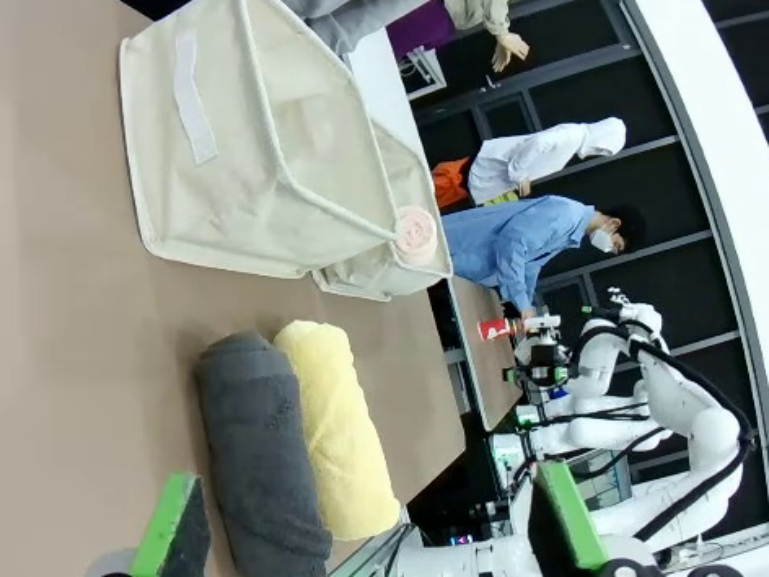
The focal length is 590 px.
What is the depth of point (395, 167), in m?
0.970
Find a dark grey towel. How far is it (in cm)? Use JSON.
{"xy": [261, 476], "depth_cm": 42.5}
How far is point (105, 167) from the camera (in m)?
0.425
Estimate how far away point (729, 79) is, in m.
3.348
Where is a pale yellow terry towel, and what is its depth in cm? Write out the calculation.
Pixel: (359, 506)
Edge pixels: (302, 321), (368, 536)
Size in the image = sqrt((368 - 302)**2 + (536 - 321)**2) = 225 px
Physical size ~ 21.9 cm
Distance = focal length * physical size / size in the image = 590 * 21.9 / 225 = 57.4 cm
